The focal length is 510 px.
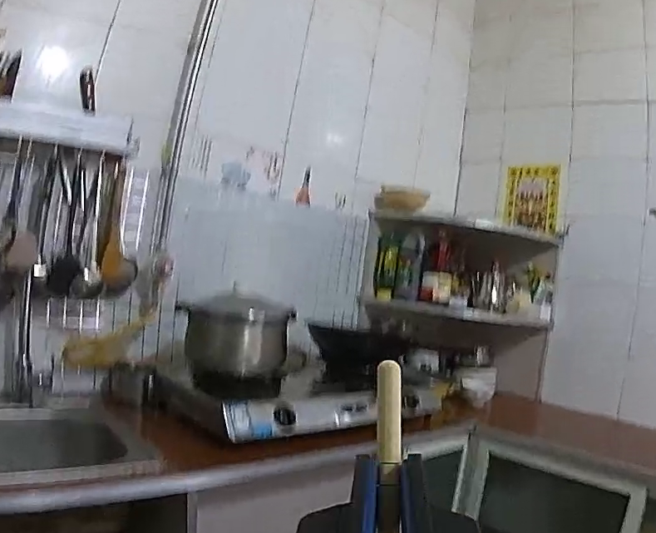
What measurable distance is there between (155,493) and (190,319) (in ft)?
1.521

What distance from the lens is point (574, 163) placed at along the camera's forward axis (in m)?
1.867

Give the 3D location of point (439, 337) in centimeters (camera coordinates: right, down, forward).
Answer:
(45.0, 28.2, 203.4)

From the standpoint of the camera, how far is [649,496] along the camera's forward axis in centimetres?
99.9

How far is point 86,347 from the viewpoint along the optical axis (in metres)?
1.184

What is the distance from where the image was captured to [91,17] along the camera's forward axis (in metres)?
1.180

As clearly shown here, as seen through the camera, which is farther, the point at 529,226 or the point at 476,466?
the point at 529,226

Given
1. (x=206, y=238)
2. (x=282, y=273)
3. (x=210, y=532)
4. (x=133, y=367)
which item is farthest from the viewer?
(x=282, y=273)

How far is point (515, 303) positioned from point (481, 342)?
0.350 metres

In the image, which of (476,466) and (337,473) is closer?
(337,473)

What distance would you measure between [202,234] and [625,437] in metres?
1.432

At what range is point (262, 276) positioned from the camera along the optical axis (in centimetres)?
162.2

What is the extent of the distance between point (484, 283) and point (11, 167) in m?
1.552

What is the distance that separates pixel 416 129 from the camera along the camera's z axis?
2.079 m

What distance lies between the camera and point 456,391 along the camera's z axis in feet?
5.774

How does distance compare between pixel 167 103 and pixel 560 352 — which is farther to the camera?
pixel 560 352

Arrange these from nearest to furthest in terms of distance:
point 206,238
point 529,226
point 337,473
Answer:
point 337,473 < point 206,238 < point 529,226

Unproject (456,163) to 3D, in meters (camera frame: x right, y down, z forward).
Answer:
(0.573, -0.483, 2.279)

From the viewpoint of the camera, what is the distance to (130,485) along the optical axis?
0.736 metres

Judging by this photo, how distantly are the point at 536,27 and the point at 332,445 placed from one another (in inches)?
79.87

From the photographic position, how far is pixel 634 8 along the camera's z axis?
1708mm

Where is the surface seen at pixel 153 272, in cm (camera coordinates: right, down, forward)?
(-46.4, 0.5, 131.6)

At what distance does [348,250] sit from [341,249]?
4.1 cm
